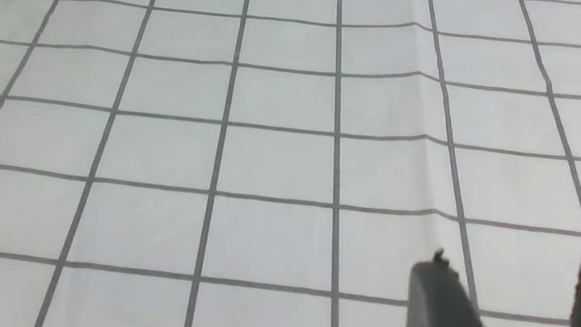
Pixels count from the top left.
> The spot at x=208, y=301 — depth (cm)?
24.9 centimeters
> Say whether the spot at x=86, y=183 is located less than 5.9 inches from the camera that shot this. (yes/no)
no
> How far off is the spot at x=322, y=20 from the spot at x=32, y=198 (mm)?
171 millimeters
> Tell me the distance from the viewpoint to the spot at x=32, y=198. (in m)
0.275 meters
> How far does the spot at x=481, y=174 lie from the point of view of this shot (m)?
0.301 meters
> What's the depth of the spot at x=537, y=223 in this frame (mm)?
286 millimeters
